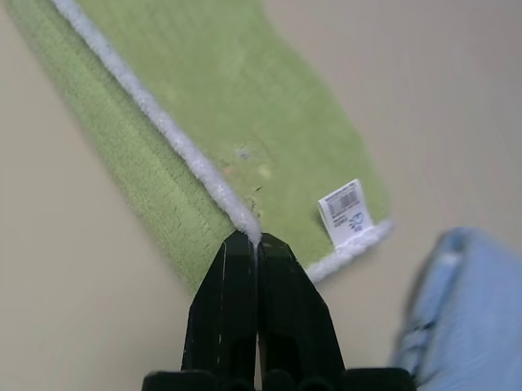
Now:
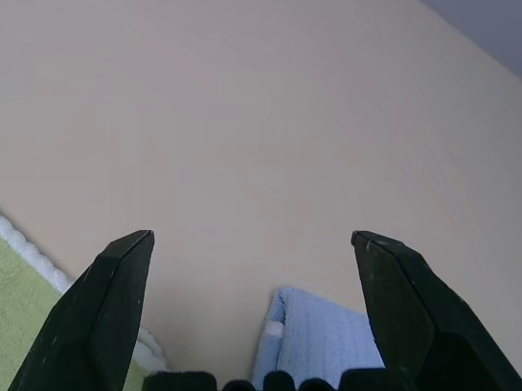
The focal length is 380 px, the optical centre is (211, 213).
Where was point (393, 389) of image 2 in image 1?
on the gripper
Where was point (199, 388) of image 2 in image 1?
on the gripper
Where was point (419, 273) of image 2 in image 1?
on the gripper
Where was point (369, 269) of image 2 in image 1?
on the gripper
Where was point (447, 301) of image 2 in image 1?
on the gripper
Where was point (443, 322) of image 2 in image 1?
on the gripper
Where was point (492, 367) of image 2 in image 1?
on the gripper
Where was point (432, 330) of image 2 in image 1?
on the gripper
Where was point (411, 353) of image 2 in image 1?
on the gripper
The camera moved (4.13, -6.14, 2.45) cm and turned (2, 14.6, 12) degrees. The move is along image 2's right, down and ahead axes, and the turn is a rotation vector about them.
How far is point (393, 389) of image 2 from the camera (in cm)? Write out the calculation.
Match in image 1: it moves with the camera, so can't triangulate
Depth ≈ 6.3 cm
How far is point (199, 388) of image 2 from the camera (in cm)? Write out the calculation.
Match in image 1: it moves with the camera, so can't triangulate
Depth ≈ 6.5 cm
